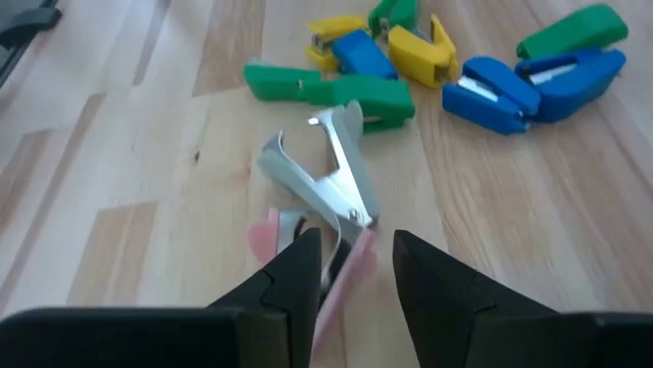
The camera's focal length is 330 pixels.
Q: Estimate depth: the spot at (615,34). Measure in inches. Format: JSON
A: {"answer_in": 5.5}
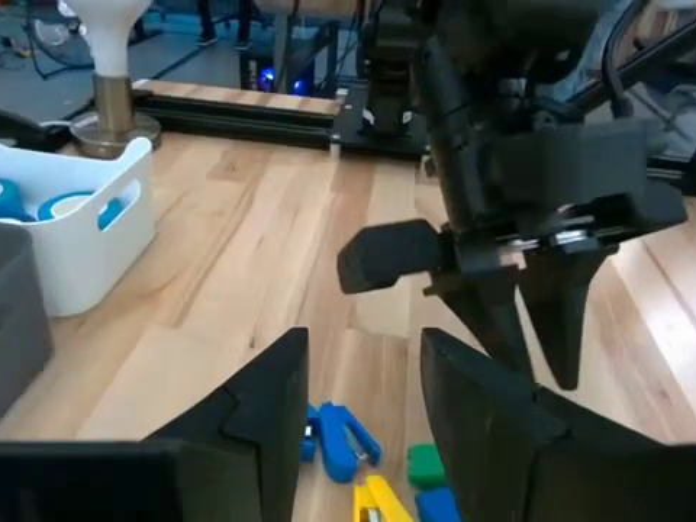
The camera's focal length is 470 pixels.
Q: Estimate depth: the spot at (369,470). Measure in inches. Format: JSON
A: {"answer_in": 9.5}
